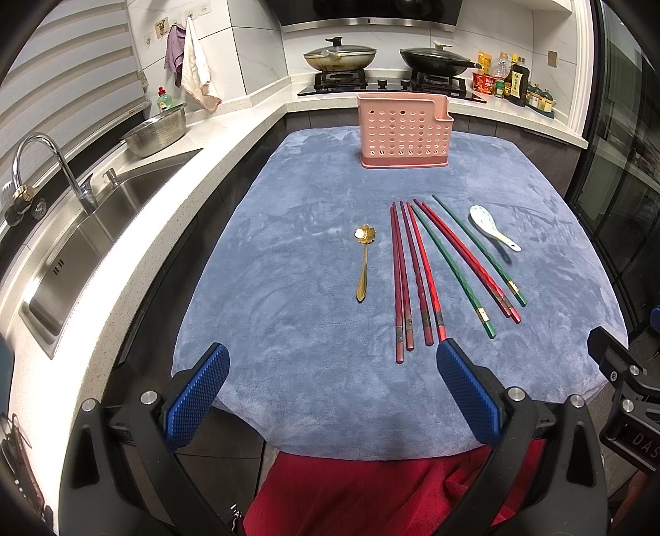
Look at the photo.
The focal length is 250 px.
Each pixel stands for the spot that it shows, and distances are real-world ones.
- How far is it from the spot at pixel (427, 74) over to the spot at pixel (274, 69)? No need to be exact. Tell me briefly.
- 28 inches or so.
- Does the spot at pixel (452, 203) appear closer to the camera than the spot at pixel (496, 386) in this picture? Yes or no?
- no
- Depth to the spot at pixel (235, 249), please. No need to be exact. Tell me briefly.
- I'd say 14 inches.
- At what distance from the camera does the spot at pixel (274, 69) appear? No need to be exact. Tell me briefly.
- It's roughly 37 inches from the lens.
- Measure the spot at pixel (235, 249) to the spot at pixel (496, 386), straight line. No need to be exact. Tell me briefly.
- They're about 15 inches apart.
